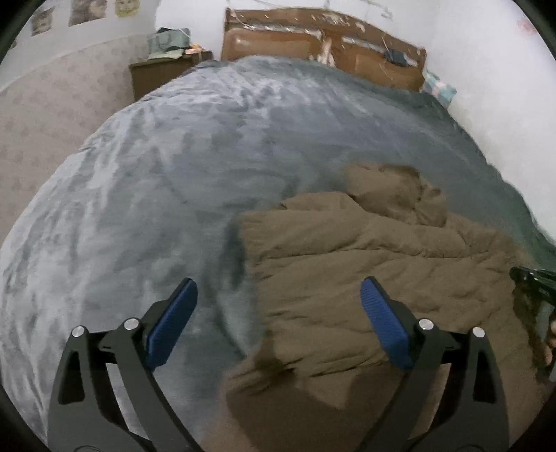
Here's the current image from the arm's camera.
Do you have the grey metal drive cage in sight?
No
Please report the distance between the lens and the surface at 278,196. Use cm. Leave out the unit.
32.9
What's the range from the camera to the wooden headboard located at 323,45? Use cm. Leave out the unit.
124.2
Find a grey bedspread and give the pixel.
174,181
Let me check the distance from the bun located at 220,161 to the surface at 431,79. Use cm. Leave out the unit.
No bun in this image
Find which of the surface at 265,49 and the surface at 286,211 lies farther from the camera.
surface at 265,49
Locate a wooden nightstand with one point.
163,73
